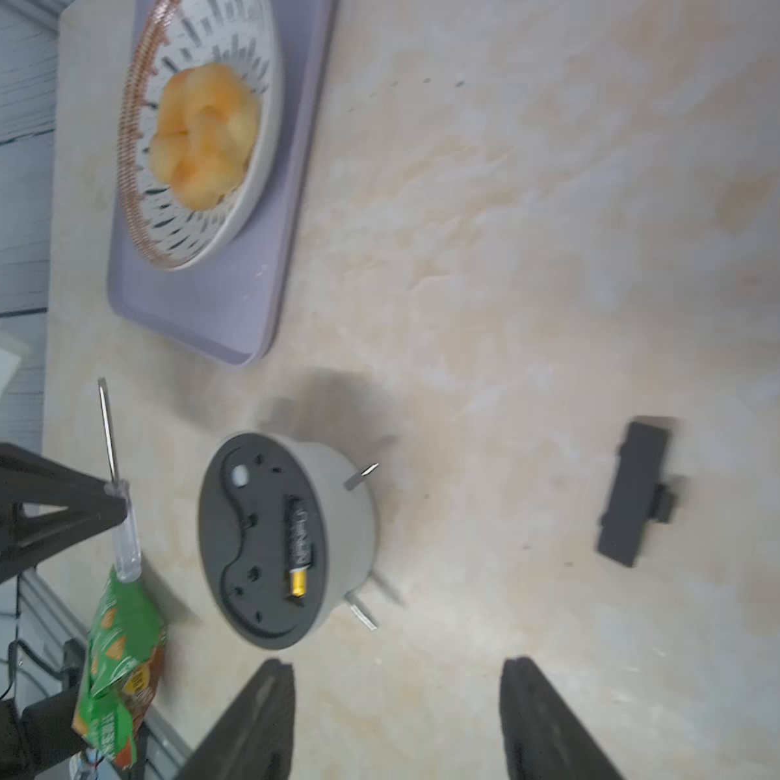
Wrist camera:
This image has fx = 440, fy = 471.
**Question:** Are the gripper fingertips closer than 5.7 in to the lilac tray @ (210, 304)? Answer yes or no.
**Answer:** No

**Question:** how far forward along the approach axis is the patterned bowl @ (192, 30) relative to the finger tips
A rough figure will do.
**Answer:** ~14 in

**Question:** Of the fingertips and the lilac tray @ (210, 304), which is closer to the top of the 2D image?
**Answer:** The lilac tray @ (210, 304)

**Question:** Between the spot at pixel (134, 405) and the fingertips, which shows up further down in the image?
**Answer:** The fingertips

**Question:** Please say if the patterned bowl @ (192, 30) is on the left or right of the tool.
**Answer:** Left

